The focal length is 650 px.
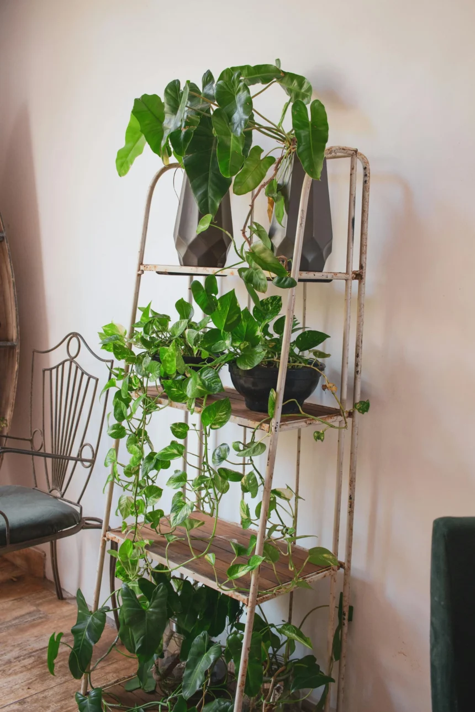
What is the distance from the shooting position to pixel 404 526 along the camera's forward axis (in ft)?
5.17

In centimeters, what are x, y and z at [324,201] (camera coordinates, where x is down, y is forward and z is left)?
(-37, 156, -21)

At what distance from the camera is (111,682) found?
2008 mm

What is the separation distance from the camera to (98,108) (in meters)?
2.39

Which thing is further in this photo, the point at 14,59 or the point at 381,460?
the point at 14,59

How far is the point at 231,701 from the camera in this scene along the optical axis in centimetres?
152

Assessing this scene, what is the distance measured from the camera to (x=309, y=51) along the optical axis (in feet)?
5.57

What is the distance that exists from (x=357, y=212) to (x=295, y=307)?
0.31 m

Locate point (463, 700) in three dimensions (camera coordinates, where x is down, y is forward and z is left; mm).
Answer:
(515, 974, -337)

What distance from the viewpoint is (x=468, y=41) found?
1.39 metres

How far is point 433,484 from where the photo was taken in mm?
1515

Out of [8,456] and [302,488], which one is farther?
[8,456]

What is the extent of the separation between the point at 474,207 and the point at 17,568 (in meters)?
2.44

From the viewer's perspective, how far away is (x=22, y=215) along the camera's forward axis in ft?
9.44

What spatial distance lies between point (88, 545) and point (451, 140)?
1.99 meters

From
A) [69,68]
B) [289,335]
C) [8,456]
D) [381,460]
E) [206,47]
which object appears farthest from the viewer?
[8,456]

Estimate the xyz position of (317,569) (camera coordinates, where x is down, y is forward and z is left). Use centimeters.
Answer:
(51, 156, -19)

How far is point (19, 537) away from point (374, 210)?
145cm

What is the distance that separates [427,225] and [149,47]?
1.22 meters

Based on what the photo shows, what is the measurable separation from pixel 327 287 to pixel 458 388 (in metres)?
0.45

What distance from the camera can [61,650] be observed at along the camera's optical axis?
2199mm

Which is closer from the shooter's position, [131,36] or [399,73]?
[399,73]

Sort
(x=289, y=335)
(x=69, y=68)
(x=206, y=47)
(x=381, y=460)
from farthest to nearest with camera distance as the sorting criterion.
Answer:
(x=69, y=68) > (x=206, y=47) > (x=381, y=460) > (x=289, y=335)
